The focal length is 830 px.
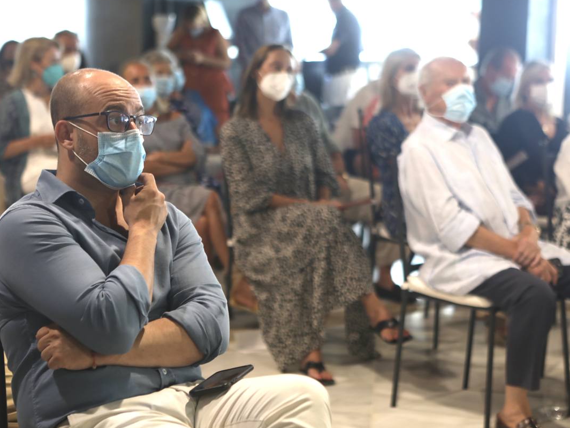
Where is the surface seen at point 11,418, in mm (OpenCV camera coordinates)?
(-670, 500, 2037)

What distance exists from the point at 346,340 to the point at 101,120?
2.22 m

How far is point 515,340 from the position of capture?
2842 mm

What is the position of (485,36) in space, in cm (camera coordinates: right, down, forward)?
(159, -141, 658)

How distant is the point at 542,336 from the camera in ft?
9.36

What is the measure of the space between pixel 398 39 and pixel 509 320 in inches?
243

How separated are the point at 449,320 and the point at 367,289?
0.94 metres

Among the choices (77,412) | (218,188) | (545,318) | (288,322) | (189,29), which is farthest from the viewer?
(189,29)

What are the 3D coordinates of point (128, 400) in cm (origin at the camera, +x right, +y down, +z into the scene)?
(-32, 38, 169)

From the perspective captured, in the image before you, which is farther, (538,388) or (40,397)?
(538,388)

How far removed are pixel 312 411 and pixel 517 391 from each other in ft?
4.51

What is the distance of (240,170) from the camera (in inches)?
146

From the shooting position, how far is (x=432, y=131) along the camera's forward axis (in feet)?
10.7

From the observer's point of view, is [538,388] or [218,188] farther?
[218,188]

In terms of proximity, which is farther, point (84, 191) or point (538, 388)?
point (538, 388)

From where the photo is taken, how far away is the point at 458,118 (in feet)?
10.8

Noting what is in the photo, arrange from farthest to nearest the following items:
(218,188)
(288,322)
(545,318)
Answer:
1. (218,188)
2. (288,322)
3. (545,318)

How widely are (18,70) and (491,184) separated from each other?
2.66 m

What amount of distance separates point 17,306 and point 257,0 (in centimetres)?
592

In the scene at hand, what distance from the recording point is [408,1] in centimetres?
863

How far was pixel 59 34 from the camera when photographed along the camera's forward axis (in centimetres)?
607

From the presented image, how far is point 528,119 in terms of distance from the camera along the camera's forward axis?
4.83m

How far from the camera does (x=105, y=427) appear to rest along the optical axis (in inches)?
64.7
